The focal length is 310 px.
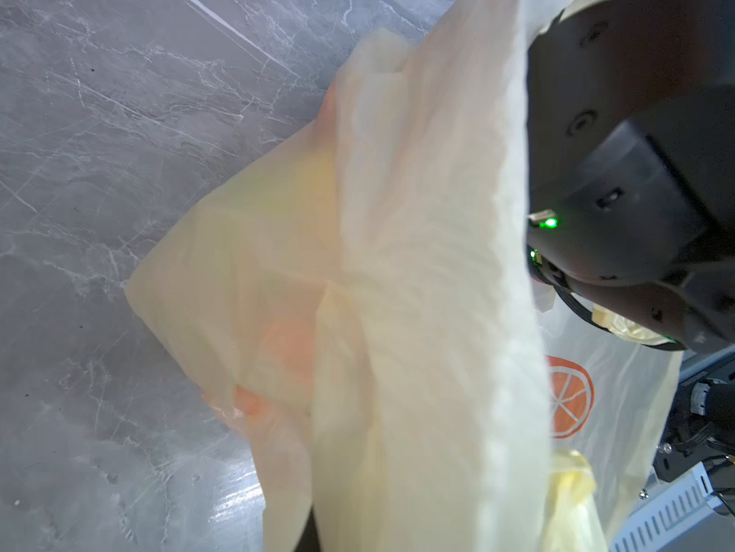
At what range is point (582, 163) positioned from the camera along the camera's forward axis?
2.94 inches

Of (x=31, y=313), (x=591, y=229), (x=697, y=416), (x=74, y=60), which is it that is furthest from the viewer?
(x=697, y=416)

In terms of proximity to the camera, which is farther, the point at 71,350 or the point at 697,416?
the point at 697,416

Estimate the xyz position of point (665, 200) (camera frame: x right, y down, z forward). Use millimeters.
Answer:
(75, -18, 82)

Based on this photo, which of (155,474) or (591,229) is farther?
(155,474)

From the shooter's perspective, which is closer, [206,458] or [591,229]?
[591,229]

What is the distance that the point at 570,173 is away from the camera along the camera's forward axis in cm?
7.6

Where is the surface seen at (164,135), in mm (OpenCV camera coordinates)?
(-173, -111, 251)

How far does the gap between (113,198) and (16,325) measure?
0.344ft

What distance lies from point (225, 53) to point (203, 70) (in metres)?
0.027

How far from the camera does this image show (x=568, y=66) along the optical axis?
0.084 m

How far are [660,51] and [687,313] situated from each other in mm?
85

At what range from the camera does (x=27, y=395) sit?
20.0 cm

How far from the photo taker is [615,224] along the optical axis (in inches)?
3.37

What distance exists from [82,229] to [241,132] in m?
0.144

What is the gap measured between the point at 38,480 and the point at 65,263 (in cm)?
13.9

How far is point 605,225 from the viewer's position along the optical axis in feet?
0.281

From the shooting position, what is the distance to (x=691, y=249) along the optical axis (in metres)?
0.093

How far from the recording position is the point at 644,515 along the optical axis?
33.8 cm

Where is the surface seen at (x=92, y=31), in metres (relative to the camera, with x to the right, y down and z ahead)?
(-0.234, -0.195, 0.246)

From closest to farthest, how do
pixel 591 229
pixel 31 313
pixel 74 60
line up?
pixel 591 229
pixel 31 313
pixel 74 60

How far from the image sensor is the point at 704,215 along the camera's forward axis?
0.085 m

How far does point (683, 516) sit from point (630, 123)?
478 mm
